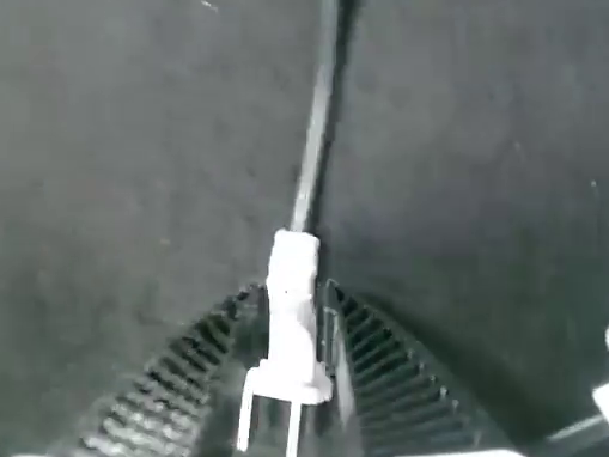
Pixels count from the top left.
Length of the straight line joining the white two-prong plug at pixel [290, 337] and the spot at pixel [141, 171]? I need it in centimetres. 6.1 centimeters
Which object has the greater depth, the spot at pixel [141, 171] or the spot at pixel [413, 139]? the spot at pixel [141, 171]
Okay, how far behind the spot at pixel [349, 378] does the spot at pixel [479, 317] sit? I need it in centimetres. 2.1 centimeters
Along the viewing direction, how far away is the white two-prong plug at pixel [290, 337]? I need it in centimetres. 12.5 centimeters
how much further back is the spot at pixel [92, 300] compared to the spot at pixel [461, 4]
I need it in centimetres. 3.7 centimeters
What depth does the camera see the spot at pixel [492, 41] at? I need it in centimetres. 11.6 centimeters
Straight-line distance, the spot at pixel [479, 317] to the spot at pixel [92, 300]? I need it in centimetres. 10.4 centimeters
